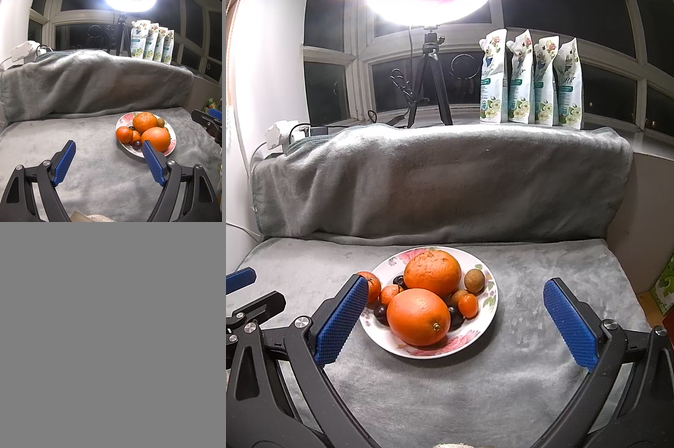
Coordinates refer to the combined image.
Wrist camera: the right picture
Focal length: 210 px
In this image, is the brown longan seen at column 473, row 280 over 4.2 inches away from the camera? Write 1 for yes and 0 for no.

1

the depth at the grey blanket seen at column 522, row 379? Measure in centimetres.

17.1 centimetres

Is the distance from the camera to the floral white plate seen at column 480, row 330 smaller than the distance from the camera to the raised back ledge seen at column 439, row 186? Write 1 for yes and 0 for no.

1

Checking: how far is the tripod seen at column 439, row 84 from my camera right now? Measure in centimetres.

32.8 centimetres

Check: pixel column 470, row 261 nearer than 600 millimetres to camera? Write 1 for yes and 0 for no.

1

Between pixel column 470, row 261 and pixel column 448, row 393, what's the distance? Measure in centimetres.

18.3 centimetres

